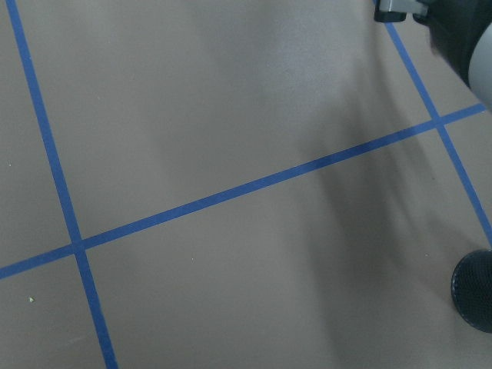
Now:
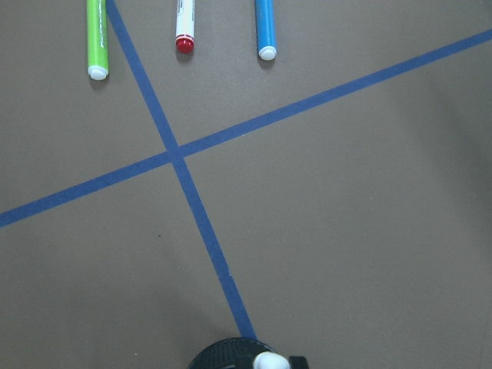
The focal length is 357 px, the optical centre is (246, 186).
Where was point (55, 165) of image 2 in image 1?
[359, 125]
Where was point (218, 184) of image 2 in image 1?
[469, 146]
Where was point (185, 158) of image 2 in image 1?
[445, 126]
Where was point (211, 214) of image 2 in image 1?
[466, 167]
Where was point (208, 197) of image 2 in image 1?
[463, 154]
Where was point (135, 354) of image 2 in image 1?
[425, 255]
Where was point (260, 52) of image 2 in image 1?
out of view
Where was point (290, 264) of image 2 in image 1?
out of view
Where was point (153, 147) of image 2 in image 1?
[423, 117]
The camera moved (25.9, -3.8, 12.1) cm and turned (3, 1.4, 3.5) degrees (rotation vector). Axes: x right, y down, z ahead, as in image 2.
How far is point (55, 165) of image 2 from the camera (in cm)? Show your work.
Same point in image 1: (359, 125)
Lens distortion: small
Without the rotation = (359, 125) rotated by (-3, -1.4, -3.5) degrees = (345, 138)
Shift in x = 345 - 55 = 290 px
Pixels from centre = 345 - 246 = 99 px
Depth = (focal length * move right - pixels from centre * move ahead) / shift = (357 * 25.9 - 99 * 12.1) / 290 = (9246.3 - 1197.9) / 290 = 8048.4 / 290 = 27.8 cm
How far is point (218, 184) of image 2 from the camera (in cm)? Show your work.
Same point in image 1: (469, 146)
Lens distortion: small
Without the rotation = (469, 146) rotated by (-3, -1.4, -3.5) degrees = (454, 152)
Shift in x = 454 - 218 = 236 px
Pixels from centre = 454 - 246 = 208 px
Depth = (focal length * move right - pixels from centre * move ahead) / shift = (357 * 25.9 - 208 * 12.1) / 236 = (9246.3 - 2516.8) / 236 = 6729.5 / 236 = 28.5 cm
